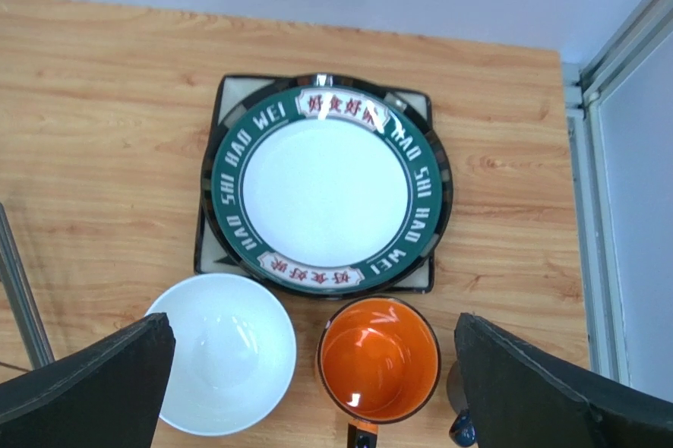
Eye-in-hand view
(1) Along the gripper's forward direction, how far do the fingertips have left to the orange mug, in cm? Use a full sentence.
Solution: The forward offset of the orange mug from the gripper's fingertips along the gripper's pointing direction is 11.7 centimetres.
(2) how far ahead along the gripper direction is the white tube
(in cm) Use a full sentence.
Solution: This photo doesn't show any white tube.
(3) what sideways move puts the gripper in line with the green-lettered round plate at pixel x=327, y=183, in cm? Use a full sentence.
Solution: Measured left/right from the fingertips, the green-lettered round plate at pixel x=327, y=183 sits 1.1 centimetres to the right.
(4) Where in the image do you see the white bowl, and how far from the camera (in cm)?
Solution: x=224, y=354, 40.1 centimetres
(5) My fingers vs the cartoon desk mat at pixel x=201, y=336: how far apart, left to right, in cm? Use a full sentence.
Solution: I don't see any cartoon desk mat in this image.
